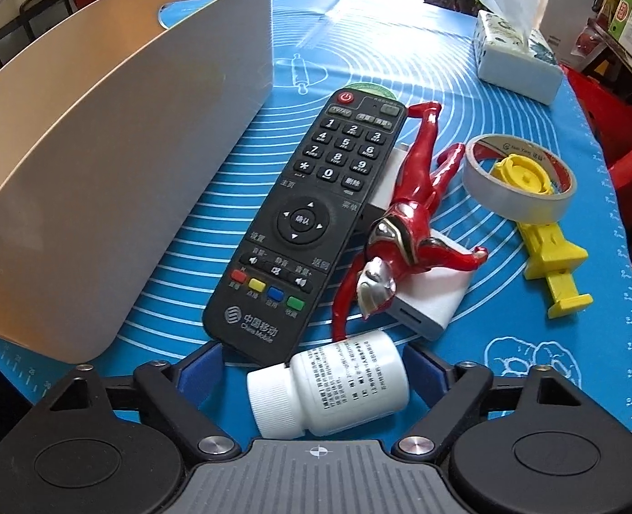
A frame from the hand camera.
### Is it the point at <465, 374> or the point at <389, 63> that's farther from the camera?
the point at <389, 63>

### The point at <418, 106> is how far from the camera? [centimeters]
19.5 cm

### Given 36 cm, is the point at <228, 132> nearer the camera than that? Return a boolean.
true

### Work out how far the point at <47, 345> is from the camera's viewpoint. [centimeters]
11.4 cm

